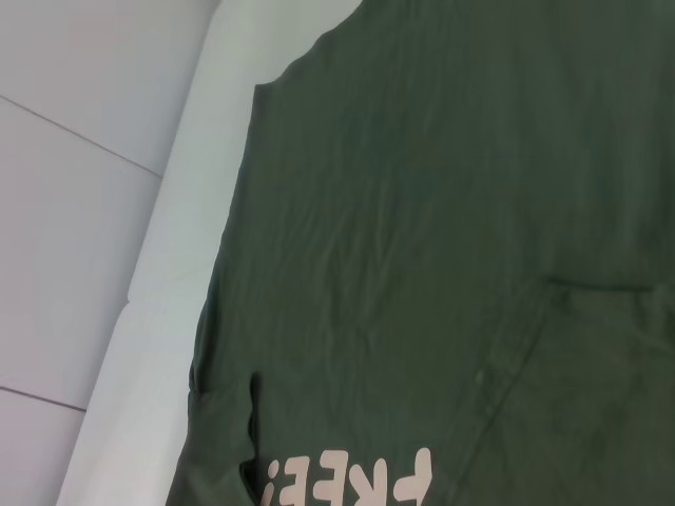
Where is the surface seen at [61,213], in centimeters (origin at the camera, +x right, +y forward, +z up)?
(-41.7, 95.2, 6.2)

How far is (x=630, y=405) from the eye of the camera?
287 mm

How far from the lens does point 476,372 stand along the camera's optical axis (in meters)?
0.36

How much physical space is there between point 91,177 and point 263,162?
1.307 feet

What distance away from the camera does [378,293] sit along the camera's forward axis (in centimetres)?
46.5

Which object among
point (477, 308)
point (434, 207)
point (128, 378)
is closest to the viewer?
point (477, 308)

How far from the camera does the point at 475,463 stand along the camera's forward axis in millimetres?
341

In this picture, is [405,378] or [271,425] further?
[271,425]

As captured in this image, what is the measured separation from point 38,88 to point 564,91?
2.746 feet

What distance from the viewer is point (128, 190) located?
1026 mm

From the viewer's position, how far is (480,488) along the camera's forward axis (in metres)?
0.33

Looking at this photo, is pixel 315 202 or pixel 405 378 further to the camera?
pixel 315 202

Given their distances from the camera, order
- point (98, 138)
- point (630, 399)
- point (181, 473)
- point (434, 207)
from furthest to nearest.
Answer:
point (98, 138), point (181, 473), point (434, 207), point (630, 399)

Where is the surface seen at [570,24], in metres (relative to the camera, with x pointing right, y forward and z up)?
(0.147, 0.419, 0.150)

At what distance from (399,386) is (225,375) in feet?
0.79

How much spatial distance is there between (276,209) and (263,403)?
0.693 ft

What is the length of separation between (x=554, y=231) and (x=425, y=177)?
0.445ft

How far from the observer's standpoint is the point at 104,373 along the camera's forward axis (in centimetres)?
89.0

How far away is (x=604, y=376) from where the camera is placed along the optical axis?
301mm

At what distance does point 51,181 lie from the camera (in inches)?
37.46

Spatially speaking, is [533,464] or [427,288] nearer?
[533,464]

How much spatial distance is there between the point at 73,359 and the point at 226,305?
38.0cm

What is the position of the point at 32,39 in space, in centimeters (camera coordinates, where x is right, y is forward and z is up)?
(-47.2, 97.6, 32.7)
